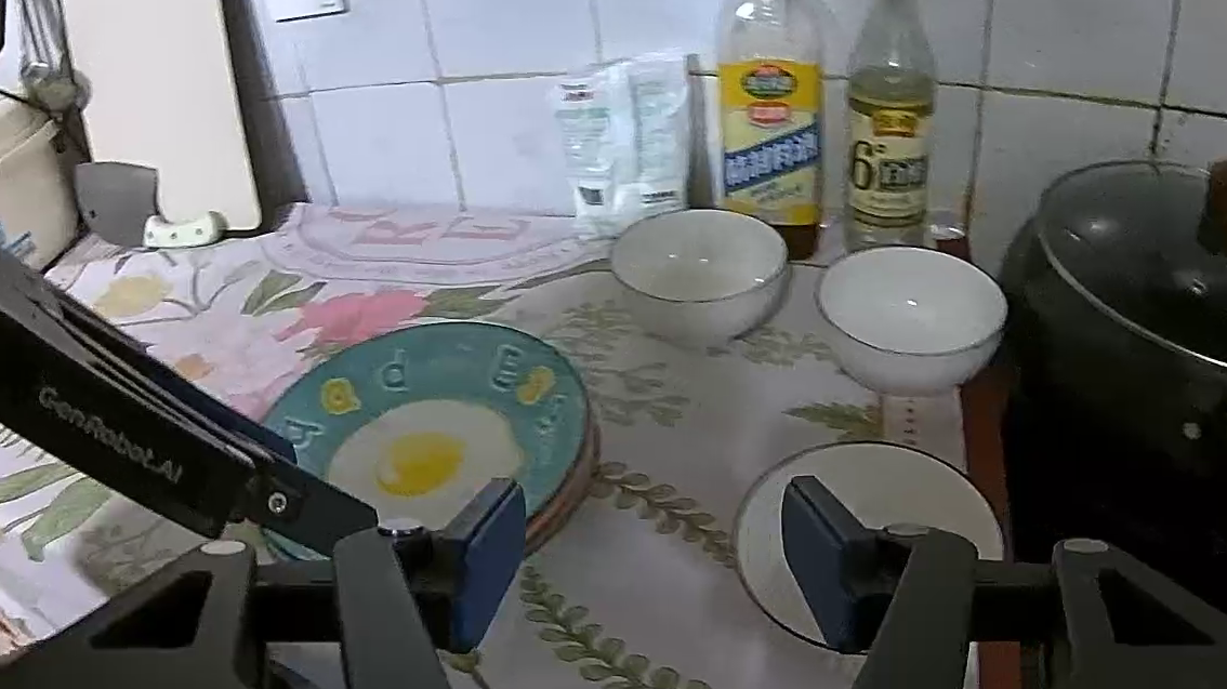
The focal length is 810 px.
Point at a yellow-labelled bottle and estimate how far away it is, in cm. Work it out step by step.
Pixel: (775, 22)
Endpoints: (719, 84), (821, 88)
Apparent size = √((821 - 719)² + (88 - 84)²) = 102 px
Actual size ≈ 7.2 cm
Distance = focal length × actual size / apparent size = 810 × 7.2 / 102 = 57.2 cm
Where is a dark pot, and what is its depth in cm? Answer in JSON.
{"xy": [1196, 314], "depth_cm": 35.2}
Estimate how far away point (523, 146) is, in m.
0.696
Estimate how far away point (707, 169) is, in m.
0.662
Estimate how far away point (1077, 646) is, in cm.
6.5
